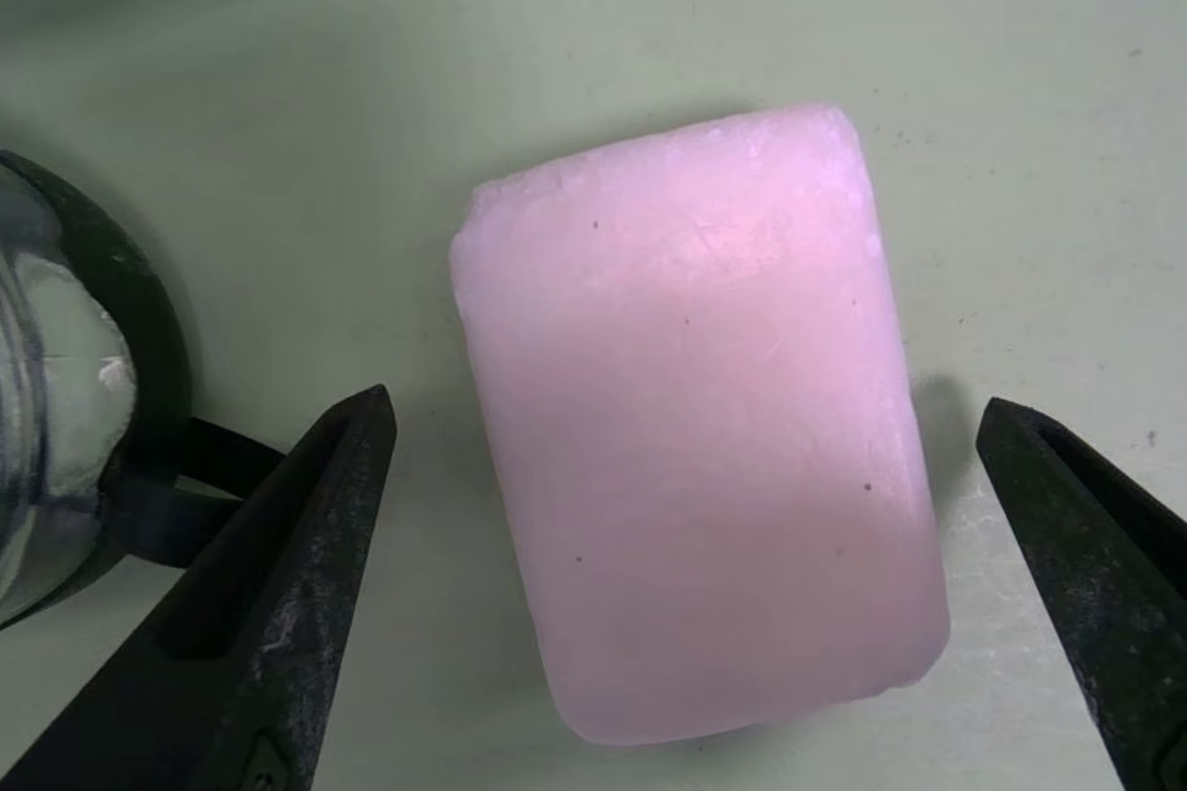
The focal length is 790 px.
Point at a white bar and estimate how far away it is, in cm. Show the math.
Location: (693, 422)
Opposite edges: (639, 139), (775, 719)
Span in the image = √((775 - 639)² + (719 - 139)²) = 596 px
Real span ≈ 8.3 cm
Distance from the camera = focal length · real span / span in the image = 790 · 8.3 / 596 = 11.0 cm
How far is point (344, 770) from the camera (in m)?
0.144
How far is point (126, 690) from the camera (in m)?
0.068
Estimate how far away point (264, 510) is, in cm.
9.1
